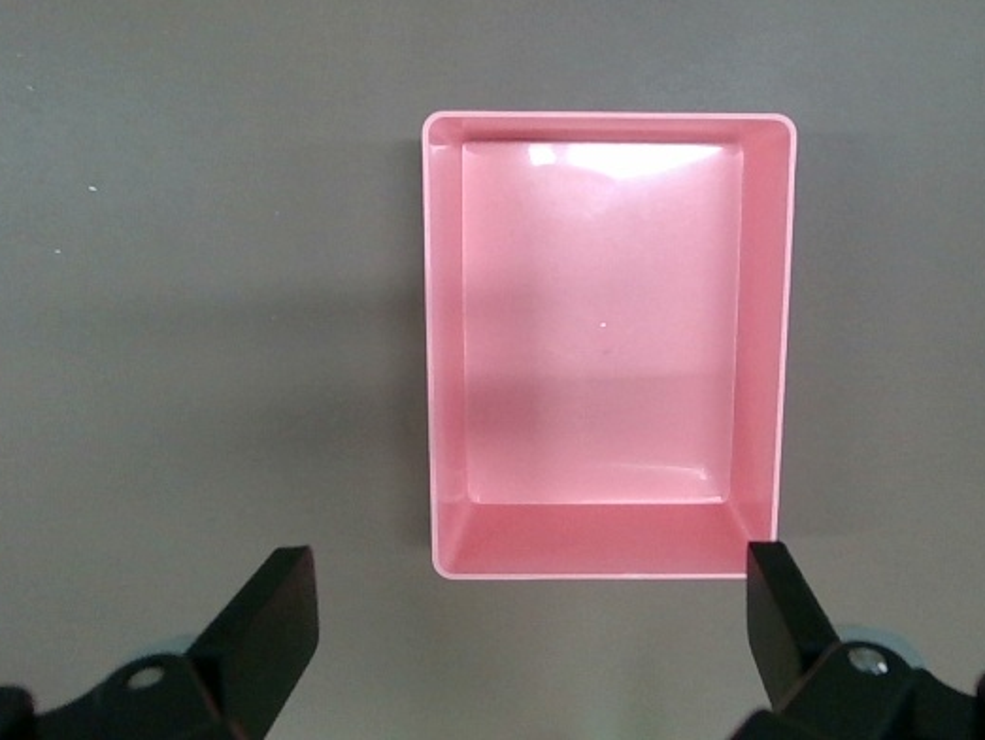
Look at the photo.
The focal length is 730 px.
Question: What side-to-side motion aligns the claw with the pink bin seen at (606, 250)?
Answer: right: 1.4 in

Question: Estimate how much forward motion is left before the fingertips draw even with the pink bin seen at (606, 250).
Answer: about 16.4 in

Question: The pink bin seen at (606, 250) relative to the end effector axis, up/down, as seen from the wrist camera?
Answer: up: 1.7 in

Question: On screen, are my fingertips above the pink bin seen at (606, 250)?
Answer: no

